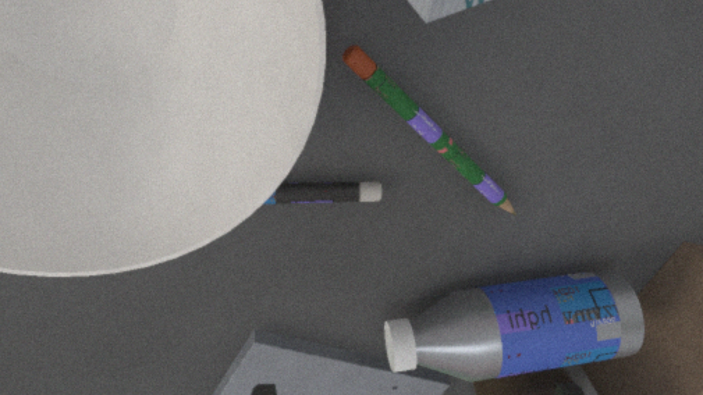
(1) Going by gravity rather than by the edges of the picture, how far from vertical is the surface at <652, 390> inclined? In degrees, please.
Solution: approximately 0 degrees
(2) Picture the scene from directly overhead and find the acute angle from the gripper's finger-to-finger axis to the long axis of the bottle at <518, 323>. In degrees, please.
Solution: approximately 1 degree
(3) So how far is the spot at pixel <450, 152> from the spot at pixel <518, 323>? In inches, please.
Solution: approximately 4.4 inches
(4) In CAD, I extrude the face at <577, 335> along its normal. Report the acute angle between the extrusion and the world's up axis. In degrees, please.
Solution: approximately 31 degrees
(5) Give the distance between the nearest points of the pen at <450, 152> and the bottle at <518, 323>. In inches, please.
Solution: approximately 1.9 inches
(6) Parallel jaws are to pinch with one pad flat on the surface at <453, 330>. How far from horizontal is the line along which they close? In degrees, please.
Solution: approximately 25 degrees
